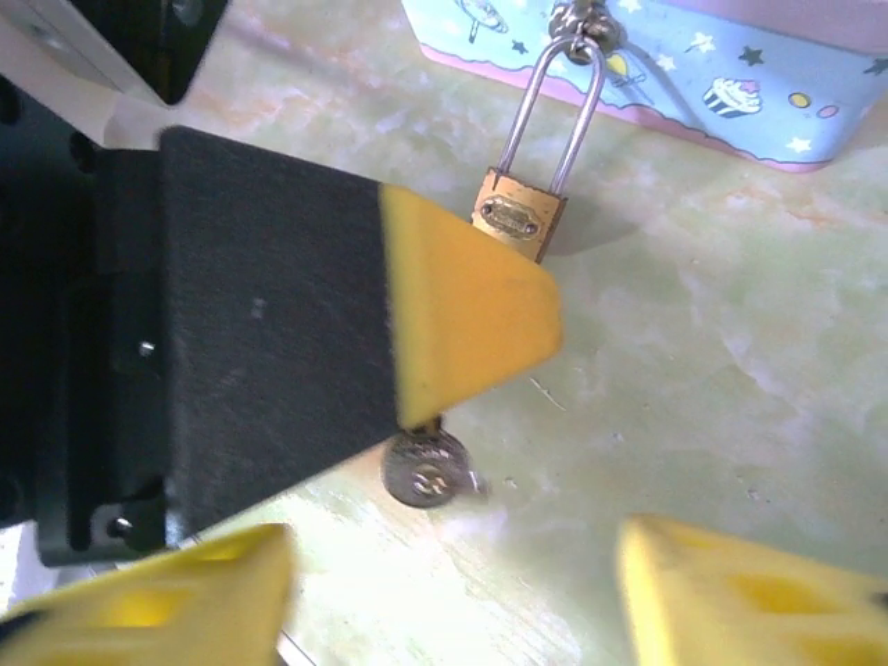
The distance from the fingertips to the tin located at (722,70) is 15 cm.
